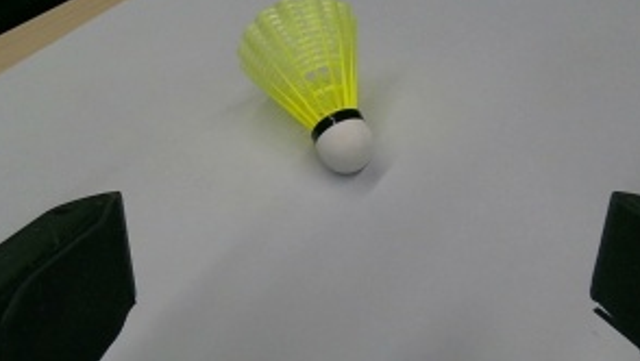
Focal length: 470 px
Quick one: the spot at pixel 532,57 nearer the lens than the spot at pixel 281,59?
no

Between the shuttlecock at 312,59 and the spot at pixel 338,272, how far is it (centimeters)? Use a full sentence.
The straight-line distance between the spot at pixel 338,272 and the shuttlecock at 312,59 is 10.1 centimeters.

